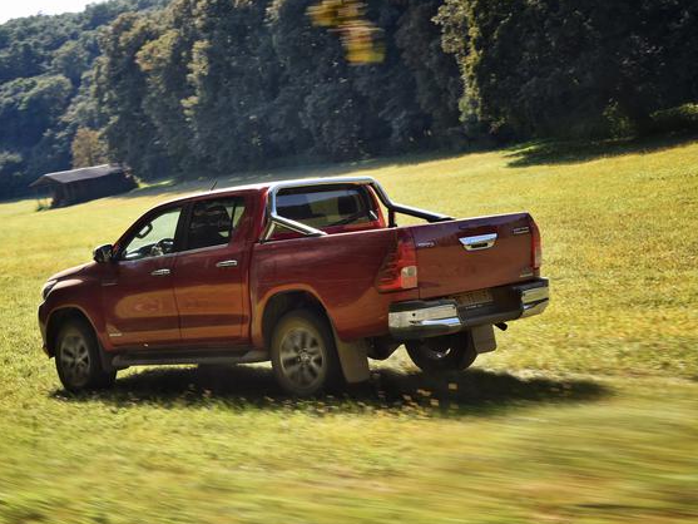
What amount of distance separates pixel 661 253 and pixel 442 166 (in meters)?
35.7

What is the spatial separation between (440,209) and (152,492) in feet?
83.9

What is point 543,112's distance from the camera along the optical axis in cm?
4345

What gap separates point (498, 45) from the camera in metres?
43.4

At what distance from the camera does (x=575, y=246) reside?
19.0m

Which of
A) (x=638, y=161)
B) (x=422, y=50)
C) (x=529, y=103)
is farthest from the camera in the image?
(x=422, y=50)

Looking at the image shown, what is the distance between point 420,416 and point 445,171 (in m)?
41.3

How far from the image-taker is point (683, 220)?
2018cm

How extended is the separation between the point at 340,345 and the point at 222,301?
56.8 inches

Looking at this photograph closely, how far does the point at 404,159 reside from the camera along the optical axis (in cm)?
6444

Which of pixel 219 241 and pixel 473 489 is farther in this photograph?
pixel 219 241

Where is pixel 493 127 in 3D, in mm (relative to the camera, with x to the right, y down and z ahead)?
(7198, -6729, 48166)

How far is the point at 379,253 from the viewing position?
761 centimetres

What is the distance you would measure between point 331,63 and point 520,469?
71.6 metres

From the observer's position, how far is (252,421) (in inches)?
296

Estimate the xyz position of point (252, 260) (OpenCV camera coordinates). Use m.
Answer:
(-0.86, -0.02, 8.61)

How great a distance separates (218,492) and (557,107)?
132ft

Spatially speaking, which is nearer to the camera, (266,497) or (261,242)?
(266,497)

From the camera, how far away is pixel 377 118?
73.6 m

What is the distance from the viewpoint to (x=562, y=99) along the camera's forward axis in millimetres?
43441

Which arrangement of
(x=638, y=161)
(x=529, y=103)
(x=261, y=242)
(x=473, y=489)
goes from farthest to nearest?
(x=529, y=103) → (x=638, y=161) → (x=261, y=242) → (x=473, y=489)

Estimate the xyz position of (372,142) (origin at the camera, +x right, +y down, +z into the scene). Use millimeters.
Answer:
(1848, -9286, 74963)

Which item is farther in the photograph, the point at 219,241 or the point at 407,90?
the point at 407,90
